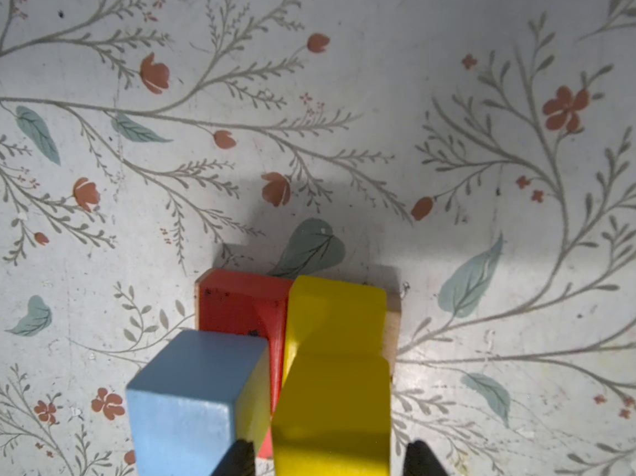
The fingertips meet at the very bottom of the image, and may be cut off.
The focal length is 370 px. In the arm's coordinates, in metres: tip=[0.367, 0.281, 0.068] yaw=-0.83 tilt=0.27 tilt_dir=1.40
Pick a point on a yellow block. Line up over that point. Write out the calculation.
Yellow block: at (333, 443)
Where the gripper would land: (326, 461)
Error right in the image ≈ 0.003 m
Error up in the image ≈ 0.007 m
Image right, in the arm's axes = (cos(yaw), sin(yaw)) = (cos(-0.83), sin(-0.83)) = (0.675, -0.738)
Image up, in the arm's axes = (-sin(yaw), cos(yaw)) = (0.738, 0.675)
Move = error right · image right + error up · image up = 0.003 · (0.675, -0.738) + 0.007 · (0.738, 0.675) = (0.007, 0.003) m
New position = tip + move = (0.367, 0.281) + (0.007, 0.003) = (0.374, 0.284) m
Distance to move = √(0.007² + 0.003²) = 0.008 m
Lined up to begin with (within 0.02 m)? 0.008 < 0.02, so yes
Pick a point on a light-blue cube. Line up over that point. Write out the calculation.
Light-blue cube: at (186, 413)
Where the gripper would land: (326, 461)
Error right in the image ≈ -0.034 m
Error up in the image ≈ 0.011 m
Image right, in the arm's axes = (cos(yaw), sin(yaw)) = (cos(-0.83), sin(-0.83)) = (0.675, -0.738)
Image up, in the arm's axes = (-sin(yaw), cos(yaw)) = (0.738, 0.675)
Move = error right · image right + error up · image up = -0.034 · (0.675, -0.738) + 0.011 · (0.738, 0.675) = (-0.015, 0.033) m
New position = tip + move = (0.367, 0.281) + (-0.015, 0.033) = (0.352, 0.314) m
Distance to move = √((-0.015)² + 0.033²) = 0.036 m
Lined up to begin with (within 0.02 m)? 0.036 ≥ 0.02, so no
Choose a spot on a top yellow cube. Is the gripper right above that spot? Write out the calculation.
Top yellow cube: at (333, 396)
Where the gripper would land: (326, 461)
Error right in the image ≈ 0.000 m
Error up in the image ≈ 0.012 m
Image right, in the arm's axes = (cos(yaw), sin(yaw)) = (cos(-0.83), sin(-0.83)) = (0.675, -0.738)
Image up, in the arm's axes = (-sin(yaw), cos(yaw)) = (0.738, 0.675)
Move = error right · image right + error up · image up = 0.000 · (0.675, -0.738) + 0.012 · (0.738, 0.675) = (0.009, 0.008) m
New position = tip + move = (0.367, 0.281) + (0.009, 0.008) = (0.376, 0.289) m
Distance to move = √(0.009² + 0.008²) = 0.012 m
Lined up (within 0.02 m)? 0.012 < 0.02, so yes
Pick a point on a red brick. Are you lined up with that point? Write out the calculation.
Red brick: at (240, 304)
Where the gripper would land: (326, 461)
Error right in the image ≈ -0.032 m
Error up in the image ≈ 0.028 m
Image right, in the arm's axes = (cos(yaw), sin(yaw)) = (cos(-0.83), sin(-0.83)) = (0.675, -0.738)
Image up, in the arm's axes = (-sin(yaw), cos(yaw)) = (0.738, 0.675)
Move = error right · image right + error up · image up = -0.032 · (0.675, -0.738) + 0.028 · (0.738, 0.675) = (-0.001, 0.043) m
New position = tip + move = (0.367, 0.281) + (-0.001, 0.043) = (0.366, 0.324) m
Distance to move = √((-0.001)² + 0.043²) = 0.043 m
Lined up (within 0.02 m)? 0.043 ≥ 0.02, so no
